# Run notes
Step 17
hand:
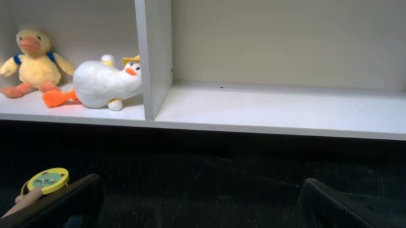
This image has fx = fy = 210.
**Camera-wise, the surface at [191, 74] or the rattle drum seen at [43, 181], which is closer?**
the rattle drum seen at [43, 181]

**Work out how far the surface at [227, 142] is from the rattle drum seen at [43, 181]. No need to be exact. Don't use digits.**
twelve inches

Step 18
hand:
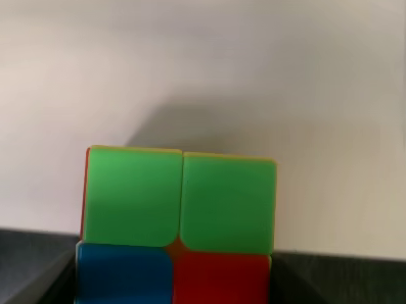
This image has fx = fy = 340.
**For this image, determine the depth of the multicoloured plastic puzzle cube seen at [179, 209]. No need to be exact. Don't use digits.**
three inches

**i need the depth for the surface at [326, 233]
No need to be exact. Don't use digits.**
six inches

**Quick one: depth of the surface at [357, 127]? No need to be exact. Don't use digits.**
six inches

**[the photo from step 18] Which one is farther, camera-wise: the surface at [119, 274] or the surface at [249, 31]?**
the surface at [249, 31]

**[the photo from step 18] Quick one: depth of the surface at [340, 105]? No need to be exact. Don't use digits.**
six inches

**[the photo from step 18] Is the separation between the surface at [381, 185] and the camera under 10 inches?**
yes

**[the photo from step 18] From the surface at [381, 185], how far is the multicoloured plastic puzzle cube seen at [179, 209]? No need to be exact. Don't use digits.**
five inches

